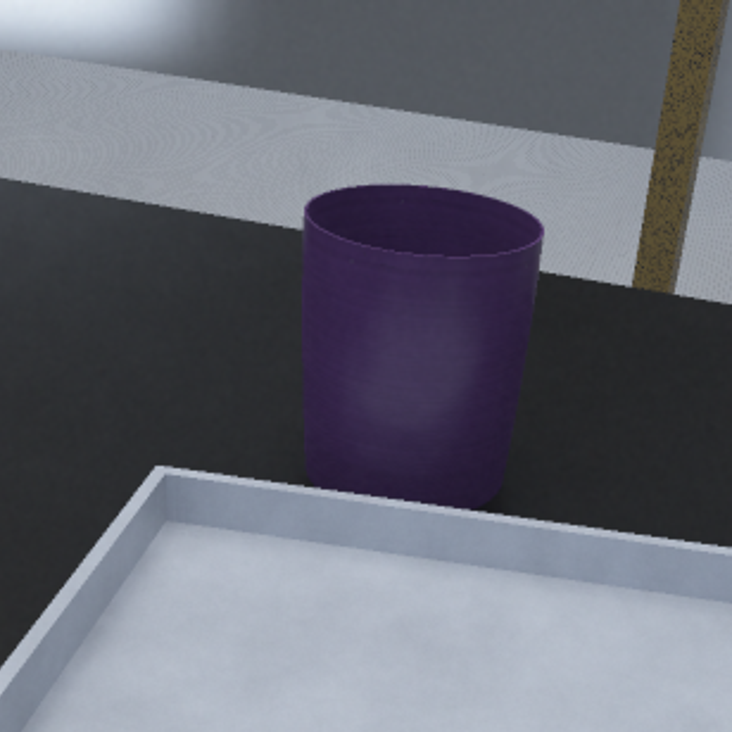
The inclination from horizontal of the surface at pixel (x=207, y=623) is 0°.
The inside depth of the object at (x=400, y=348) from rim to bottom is 4.4 inches.
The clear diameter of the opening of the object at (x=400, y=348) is 3.8 inches.
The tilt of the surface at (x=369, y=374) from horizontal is 88°.
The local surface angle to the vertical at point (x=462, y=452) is 3°.
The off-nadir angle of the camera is 66°.
